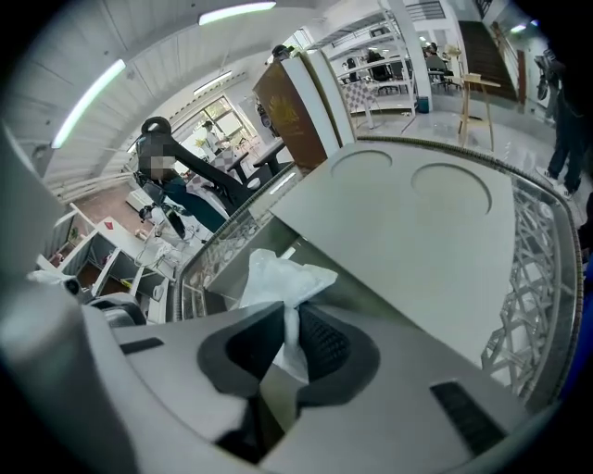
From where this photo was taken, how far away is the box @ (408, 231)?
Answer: about 88 mm
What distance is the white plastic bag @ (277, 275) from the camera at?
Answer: about 115 mm
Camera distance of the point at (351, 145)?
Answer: about 198 mm
